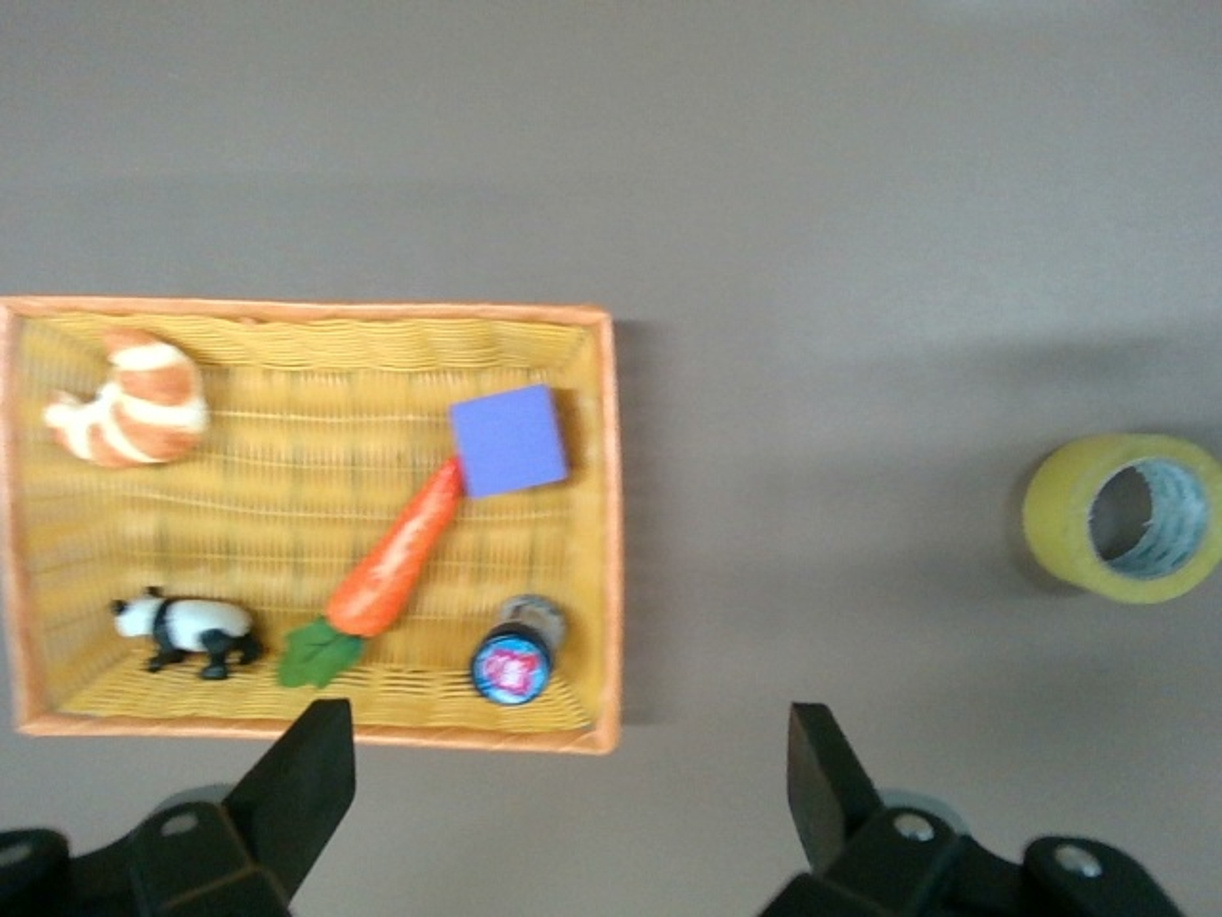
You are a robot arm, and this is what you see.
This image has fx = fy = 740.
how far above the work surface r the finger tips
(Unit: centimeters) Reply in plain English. The tips are 36.4 cm up.
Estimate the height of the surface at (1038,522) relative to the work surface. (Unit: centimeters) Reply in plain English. Its height is 1.9 cm.
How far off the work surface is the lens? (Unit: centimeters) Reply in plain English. It's 52.3 cm up.
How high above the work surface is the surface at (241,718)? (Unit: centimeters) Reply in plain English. Its height is 5.9 cm.
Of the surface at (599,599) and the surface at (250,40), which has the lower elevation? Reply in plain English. It's the surface at (250,40).
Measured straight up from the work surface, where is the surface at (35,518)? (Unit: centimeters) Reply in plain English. It's 5.1 cm up.
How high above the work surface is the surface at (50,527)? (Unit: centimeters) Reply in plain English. It's 4.3 cm up.
